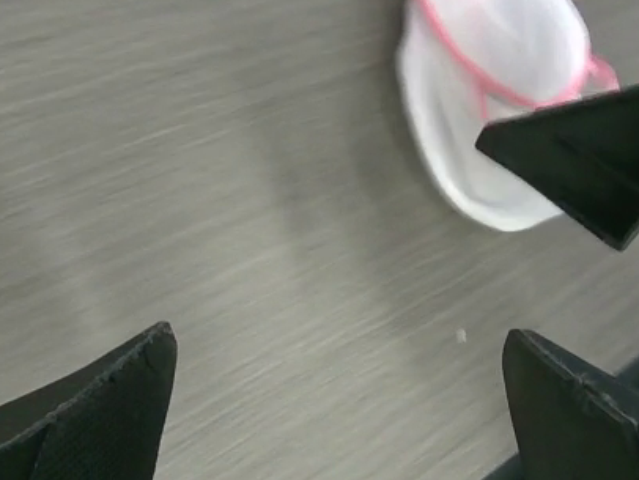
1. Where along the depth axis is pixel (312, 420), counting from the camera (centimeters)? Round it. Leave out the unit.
36
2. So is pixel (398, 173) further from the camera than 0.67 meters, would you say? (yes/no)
no
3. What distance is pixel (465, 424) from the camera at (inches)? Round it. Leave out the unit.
16
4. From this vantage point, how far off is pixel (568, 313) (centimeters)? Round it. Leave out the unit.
46
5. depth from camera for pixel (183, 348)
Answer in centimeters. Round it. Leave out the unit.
33
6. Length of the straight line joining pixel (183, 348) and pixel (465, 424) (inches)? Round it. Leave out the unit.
8
